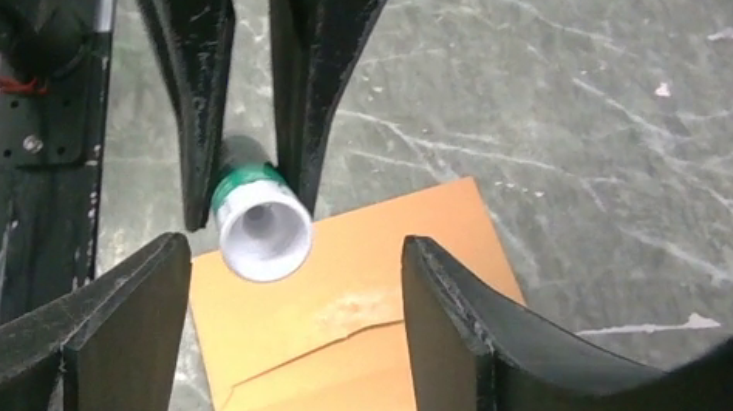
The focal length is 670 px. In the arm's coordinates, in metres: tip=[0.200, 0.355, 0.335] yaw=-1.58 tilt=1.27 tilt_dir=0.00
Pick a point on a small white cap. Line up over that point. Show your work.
Small white cap: pixel (266, 224)
Where the gripper would land: (295, 252)
Gap right in the image: about -0.006 m
Gap up in the image: about 0.003 m
Image right, in the arm's axes = (cos(yaw), sin(yaw)) = (cos(-1.58), sin(-1.58)) = (-0.009, -1.000)
Image up, in the arm's axes = (-sin(yaw), cos(yaw)) = (1.000, -0.009)
Move = gap right * image right + gap up * image up = -0.006 * (-0.009, -1.000) + 0.003 * (1.000, -0.009) = (0.003, 0.006) m
Target = tip + move = (0.200, 0.355) + (0.003, 0.006) = (0.203, 0.361) m
Length of the move = sqrt(0.003^2 + 0.006^2) = 0.007 m
Lined up to begin with (within 0.02 m)? 0.007 < 0.02, so yes
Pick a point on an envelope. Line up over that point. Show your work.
Envelope: pixel (302, 334)
Where the gripper would land: (295, 252)
Gap right in the image: about -0.013 m
Gap up in the image: about 0.033 m, after correcting for the viewing angle (in raw pixels, the point is below the landing spot)
Image right, in the arm's axes = (cos(yaw), sin(yaw)) = (cos(-1.58), sin(-1.58)) = (-0.009, -1.000)
Image up, in the arm's axes = (-sin(yaw), cos(yaw)) = (1.000, -0.009)
Move = gap right * image right + gap up * image up = -0.013 * (-0.009, -1.000) + 0.033 * (1.000, -0.009) = (0.033, 0.013) m
Target = tip + move = (0.200, 0.355) + (0.033, 0.013) = (0.233, 0.368) m
Length of the move = sqrt(0.033^2 + 0.013^2) = 0.035 m
Lined up to begin with (within 0.02 m)? 0.035 >= 0.02, so no
